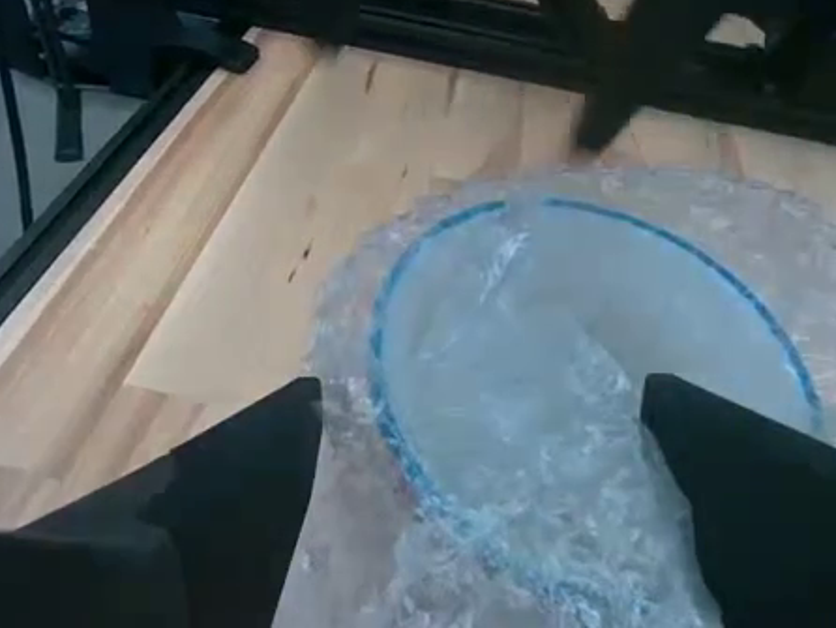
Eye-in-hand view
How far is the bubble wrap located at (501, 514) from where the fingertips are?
The fingertips are 21 millimeters from the bubble wrap located at (501, 514).
